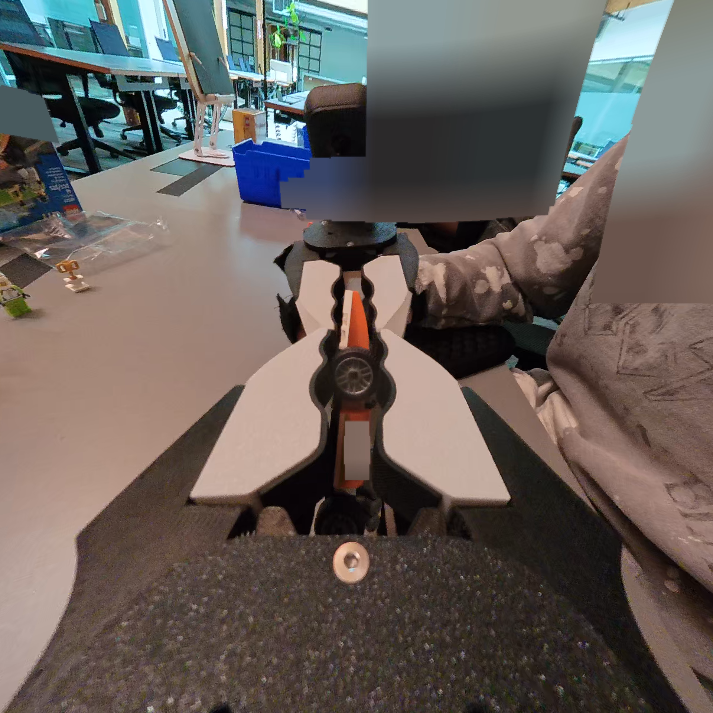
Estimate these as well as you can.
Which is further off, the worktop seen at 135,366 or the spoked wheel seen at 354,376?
the worktop

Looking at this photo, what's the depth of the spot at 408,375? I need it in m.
0.099 m

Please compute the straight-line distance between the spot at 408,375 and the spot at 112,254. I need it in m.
0.484 m

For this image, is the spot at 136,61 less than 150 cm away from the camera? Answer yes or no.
no

